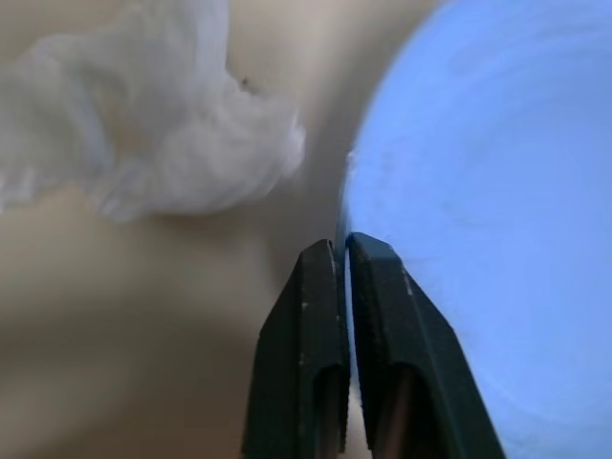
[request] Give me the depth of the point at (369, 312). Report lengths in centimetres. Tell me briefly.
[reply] The point at (369, 312) sits about 6.9 centimetres away.
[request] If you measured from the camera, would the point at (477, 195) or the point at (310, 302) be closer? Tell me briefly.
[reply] That would be the point at (310, 302).
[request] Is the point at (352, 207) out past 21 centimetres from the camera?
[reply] no
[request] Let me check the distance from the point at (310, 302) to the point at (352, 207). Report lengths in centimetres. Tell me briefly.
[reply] Roughly 3.9 centimetres in a straight line.
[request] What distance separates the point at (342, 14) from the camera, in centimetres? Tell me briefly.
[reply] 13.7 centimetres.
